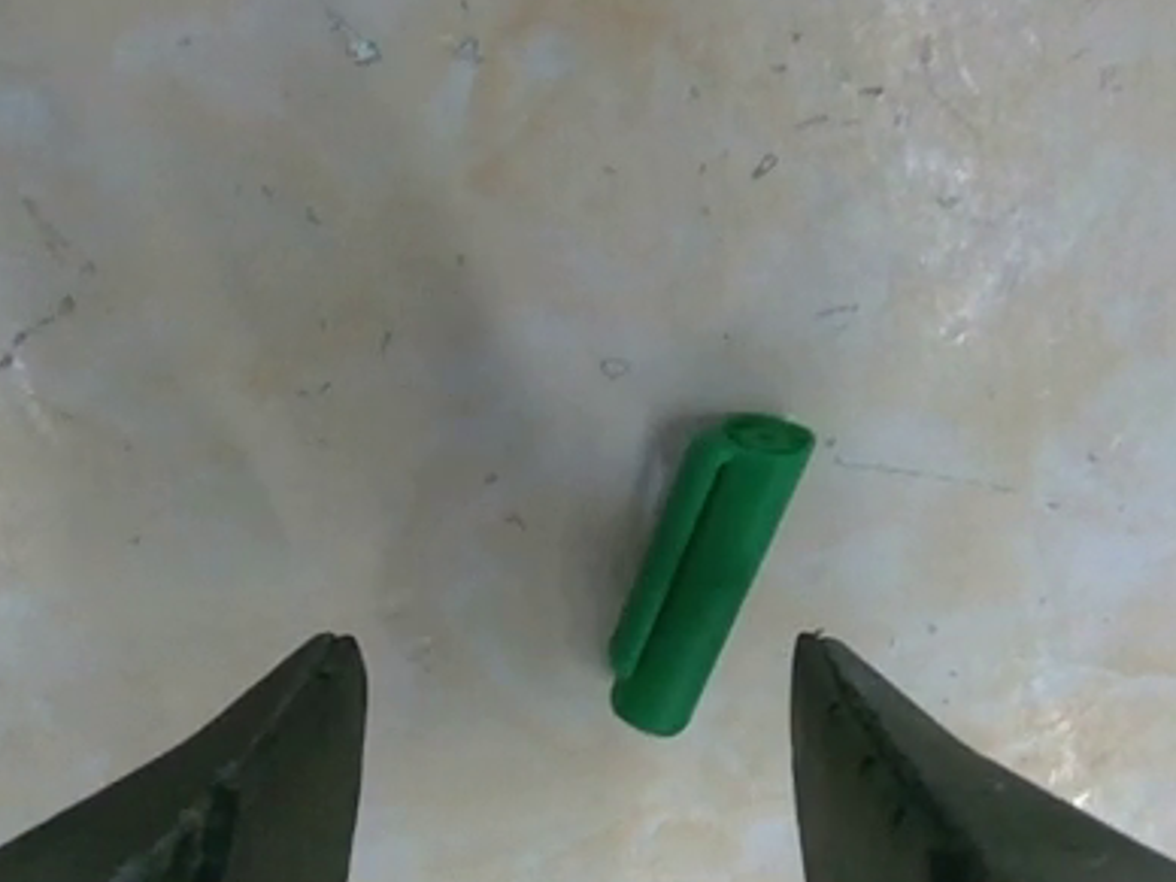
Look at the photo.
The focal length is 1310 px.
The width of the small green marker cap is 0.013 m.
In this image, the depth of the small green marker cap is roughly 0.155 m.
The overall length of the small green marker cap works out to 0.043 m.
